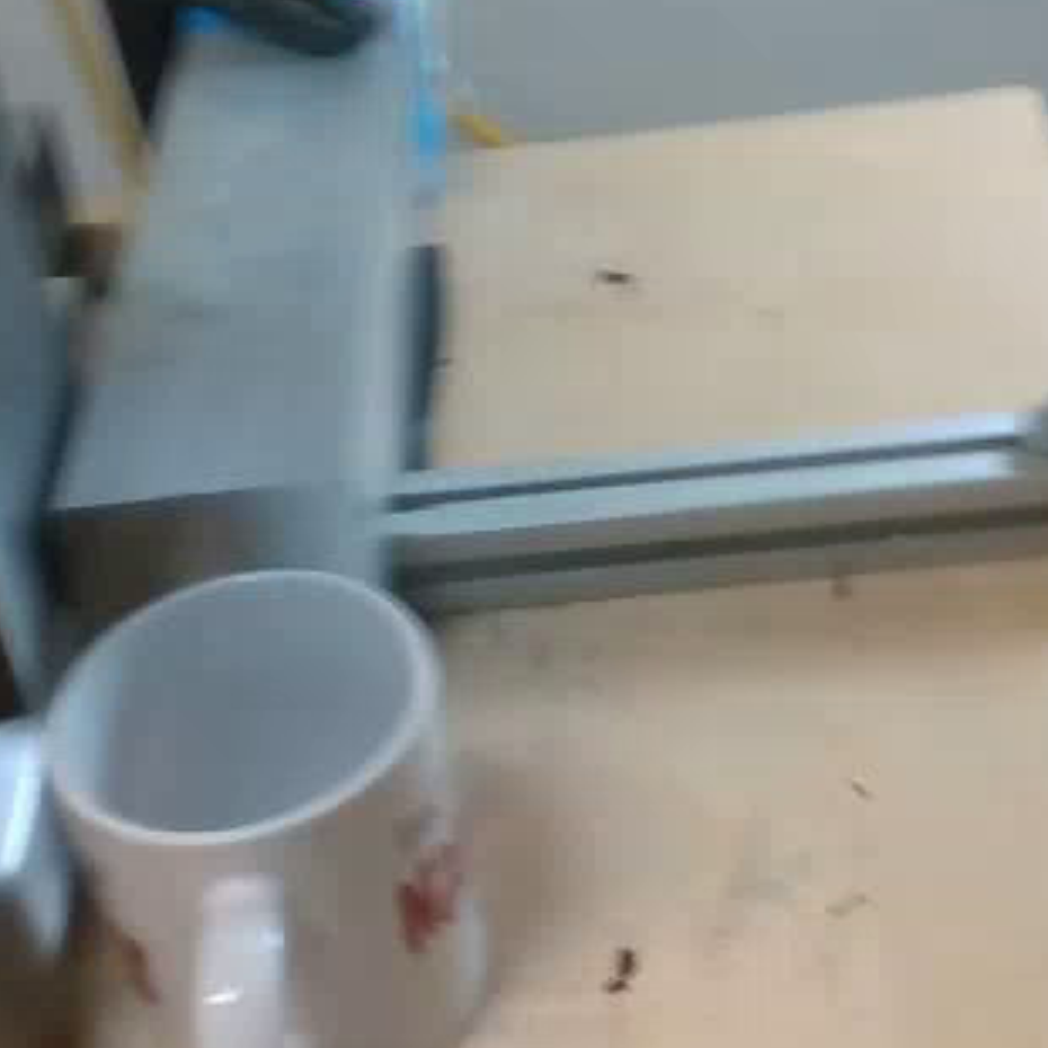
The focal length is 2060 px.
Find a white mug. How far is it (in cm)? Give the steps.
Position in the image: (248, 762)
Edge pixels: (121, 950), (460, 814)
Size in pixels = √((460 - 121)² + (950 - 814)²) = 365 px
Actual size ≈ 7.6 cm
Depth = focal length × actual size / size in pixels = 2060 × 7.6 / 365 = 42.9 cm
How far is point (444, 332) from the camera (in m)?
0.703
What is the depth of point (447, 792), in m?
0.441
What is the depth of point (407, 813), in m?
0.420
